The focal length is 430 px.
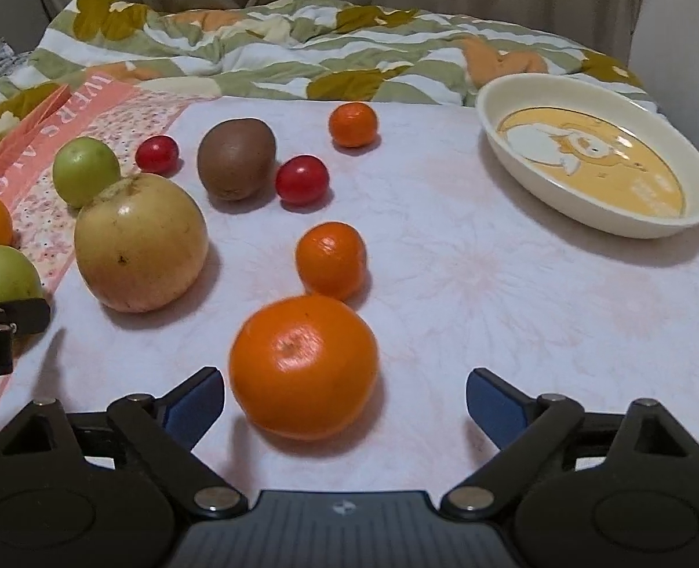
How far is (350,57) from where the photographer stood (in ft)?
2.759

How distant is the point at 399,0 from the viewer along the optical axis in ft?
3.982

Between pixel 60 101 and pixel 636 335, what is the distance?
0.562m

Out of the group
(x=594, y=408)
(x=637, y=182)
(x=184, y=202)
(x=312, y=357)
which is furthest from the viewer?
(x=637, y=182)

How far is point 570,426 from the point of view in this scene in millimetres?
77

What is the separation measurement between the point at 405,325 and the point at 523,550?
0.163m

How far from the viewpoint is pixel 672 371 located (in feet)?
0.592

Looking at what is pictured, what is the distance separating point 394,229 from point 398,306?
0.056m

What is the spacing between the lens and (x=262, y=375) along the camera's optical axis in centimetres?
15.0

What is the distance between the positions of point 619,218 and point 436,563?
0.231m

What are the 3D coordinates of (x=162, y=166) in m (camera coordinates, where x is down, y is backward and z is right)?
(-0.085, -0.286, -0.136)

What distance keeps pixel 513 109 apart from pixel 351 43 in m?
0.708

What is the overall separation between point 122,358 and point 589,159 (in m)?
0.346

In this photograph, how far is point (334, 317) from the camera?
0.526 feet

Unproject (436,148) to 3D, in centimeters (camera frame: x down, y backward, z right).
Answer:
(-10.0, -30.5, 6.4)

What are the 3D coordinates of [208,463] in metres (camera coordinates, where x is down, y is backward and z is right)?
(0.076, -0.163, -0.058)

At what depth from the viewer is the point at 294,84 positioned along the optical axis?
2.452 feet

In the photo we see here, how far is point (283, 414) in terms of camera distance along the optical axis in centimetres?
14.9

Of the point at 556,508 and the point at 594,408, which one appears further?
the point at 594,408

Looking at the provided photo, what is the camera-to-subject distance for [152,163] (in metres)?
0.283

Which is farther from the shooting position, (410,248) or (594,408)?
(410,248)

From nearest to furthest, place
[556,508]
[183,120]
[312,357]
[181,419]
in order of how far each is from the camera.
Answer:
[556,508] < [181,419] < [312,357] < [183,120]

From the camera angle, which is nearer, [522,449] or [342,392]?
[522,449]
